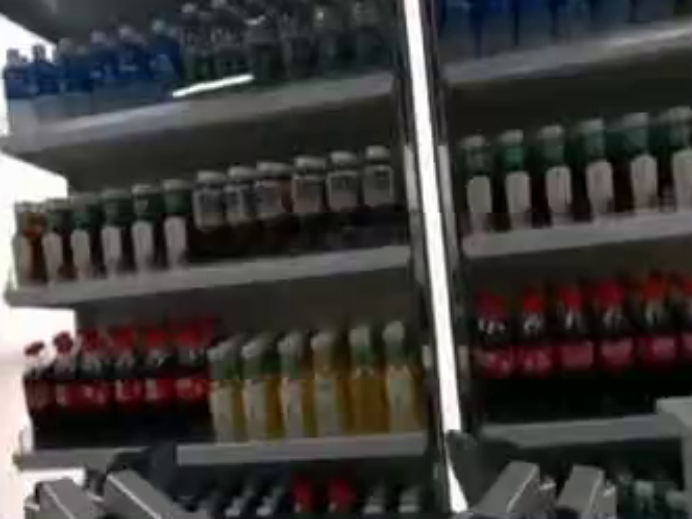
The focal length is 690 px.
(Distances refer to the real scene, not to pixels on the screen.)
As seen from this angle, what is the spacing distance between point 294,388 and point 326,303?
37.9cm

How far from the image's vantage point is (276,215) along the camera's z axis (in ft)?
4.670

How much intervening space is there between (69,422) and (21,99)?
74.3 centimetres

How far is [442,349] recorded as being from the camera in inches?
47.00

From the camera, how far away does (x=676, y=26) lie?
1.324 metres

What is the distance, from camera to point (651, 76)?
1.449 m

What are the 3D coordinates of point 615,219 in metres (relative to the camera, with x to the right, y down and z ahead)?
(0.494, -0.070, 1.316)

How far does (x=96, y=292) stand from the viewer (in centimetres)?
144.2

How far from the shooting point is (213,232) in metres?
1.451

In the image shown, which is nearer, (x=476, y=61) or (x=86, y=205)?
(x=476, y=61)

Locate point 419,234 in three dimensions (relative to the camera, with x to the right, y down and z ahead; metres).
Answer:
(0.125, -0.041, 1.214)

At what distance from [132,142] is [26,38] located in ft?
3.039

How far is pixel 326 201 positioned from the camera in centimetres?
141.6

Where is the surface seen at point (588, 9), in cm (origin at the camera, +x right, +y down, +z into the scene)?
(46.1, -47.5, 139.0)

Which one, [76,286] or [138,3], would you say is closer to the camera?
[76,286]

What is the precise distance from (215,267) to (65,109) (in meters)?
0.533

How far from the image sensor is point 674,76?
147.3cm

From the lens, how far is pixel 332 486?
1399 millimetres

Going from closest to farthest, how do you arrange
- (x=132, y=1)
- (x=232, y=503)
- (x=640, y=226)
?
(x=640, y=226) → (x=232, y=503) → (x=132, y=1)

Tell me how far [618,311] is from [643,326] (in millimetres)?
52

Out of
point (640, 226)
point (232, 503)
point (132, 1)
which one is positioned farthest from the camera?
point (132, 1)

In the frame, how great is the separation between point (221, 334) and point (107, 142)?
53.1cm

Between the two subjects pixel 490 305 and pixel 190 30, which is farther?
pixel 190 30
